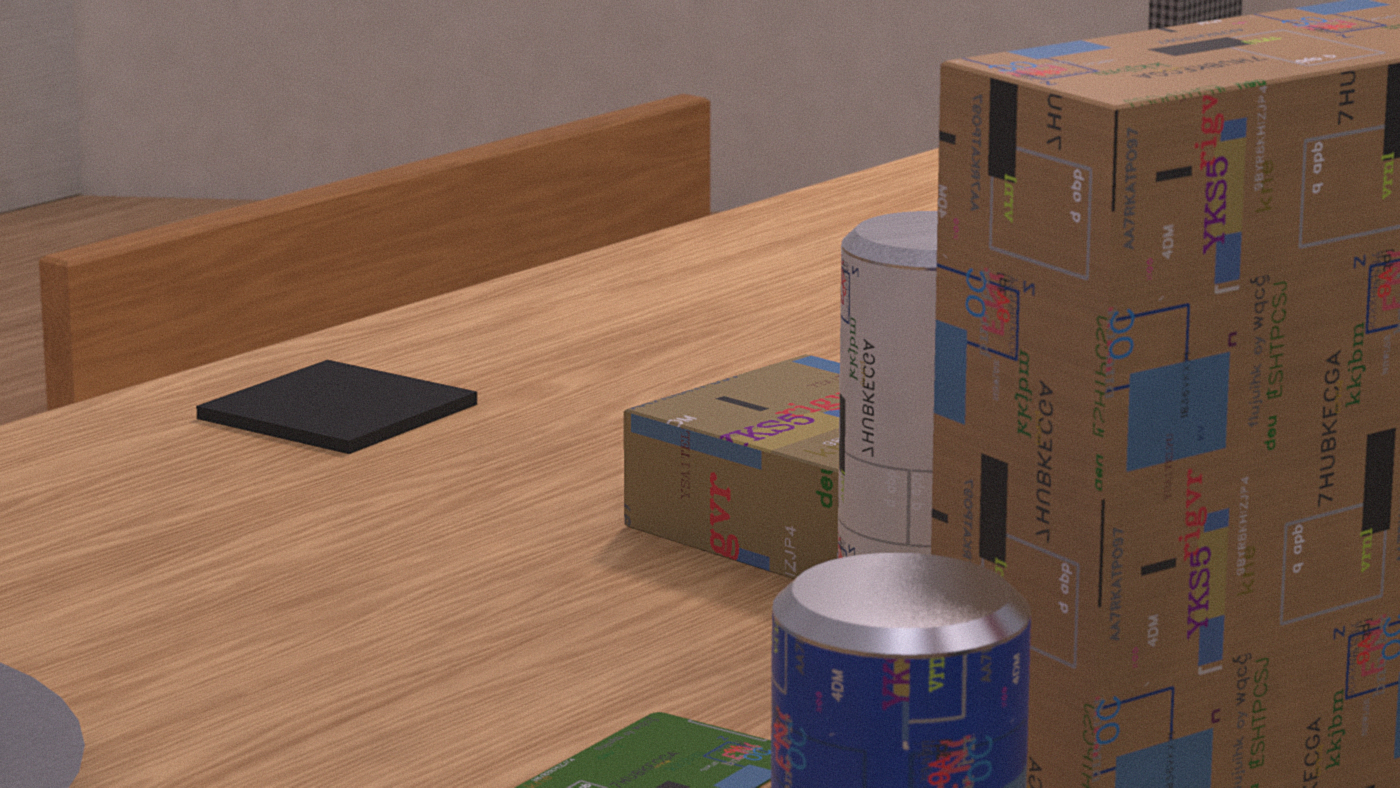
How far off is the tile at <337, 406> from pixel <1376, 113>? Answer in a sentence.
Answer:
The straight-line distance between pixel <1376, 113> and the tile at <337, 406> is 54.7 cm.
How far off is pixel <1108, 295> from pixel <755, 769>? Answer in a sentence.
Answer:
The straight-line distance between pixel <755, 769> and pixel <1108, 295> is 23.7 cm.
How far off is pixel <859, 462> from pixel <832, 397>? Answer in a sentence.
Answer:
The straight-line distance between pixel <832, 397> and pixel <859, 462> is 16.0 cm.
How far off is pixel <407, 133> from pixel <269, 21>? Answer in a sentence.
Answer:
The straight-line distance between pixel <269, 21> and pixel <407, 133> is 21.7 cm.
